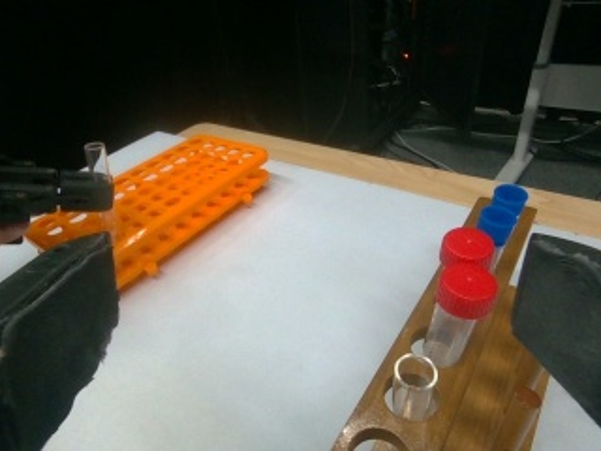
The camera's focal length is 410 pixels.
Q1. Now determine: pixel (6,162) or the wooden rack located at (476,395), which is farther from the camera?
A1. pixel (6,162)

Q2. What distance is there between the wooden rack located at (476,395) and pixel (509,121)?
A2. 2.130 m

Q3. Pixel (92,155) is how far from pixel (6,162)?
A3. 0.070 m

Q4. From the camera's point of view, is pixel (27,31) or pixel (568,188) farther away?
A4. pixel (568,188)

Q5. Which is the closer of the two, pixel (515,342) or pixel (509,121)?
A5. pixel (515,342)

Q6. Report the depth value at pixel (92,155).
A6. 0.309 m

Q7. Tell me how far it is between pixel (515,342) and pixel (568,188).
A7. 1.578 m

